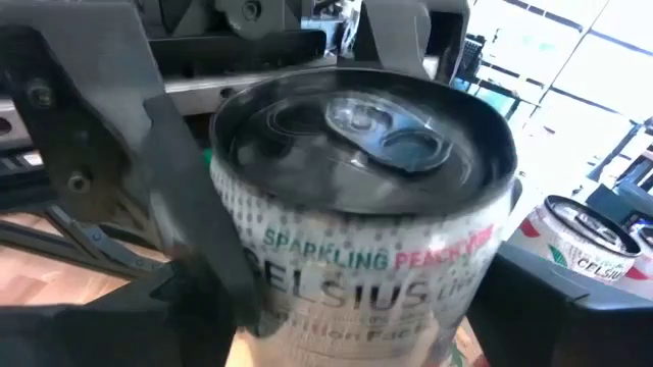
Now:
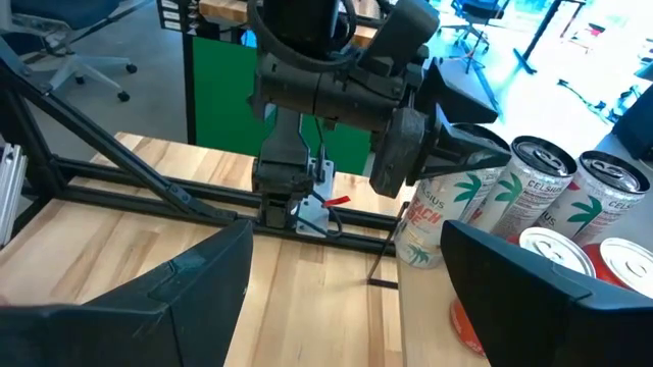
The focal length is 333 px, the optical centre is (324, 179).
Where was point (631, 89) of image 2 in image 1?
[580, 187]
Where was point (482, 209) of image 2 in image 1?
hidden
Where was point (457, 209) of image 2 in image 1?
hidden
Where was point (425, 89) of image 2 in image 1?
hidden
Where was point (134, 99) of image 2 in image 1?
hidden
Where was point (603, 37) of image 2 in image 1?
[555, 138]
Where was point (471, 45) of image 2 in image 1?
hidden
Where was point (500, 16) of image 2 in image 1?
hidden
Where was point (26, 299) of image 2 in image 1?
out of view
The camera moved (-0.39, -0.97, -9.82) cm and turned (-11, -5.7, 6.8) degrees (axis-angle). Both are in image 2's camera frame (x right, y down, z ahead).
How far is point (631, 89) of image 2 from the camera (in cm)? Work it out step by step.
In image 1: (580, 187)
Lens distortion: small
With the camera's turn undone = (580, 187) rotated by (11, 5.7, -6.8) degrees = (640, 84)
Shift in x = 640 − 631 = 9 px, too small to triangulate
Estimated depth ≈ 319.6 cm
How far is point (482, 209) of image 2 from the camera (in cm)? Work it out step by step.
In image 1: hidden, so can't triangulate
Estimated depth ≈ 30.5 cm
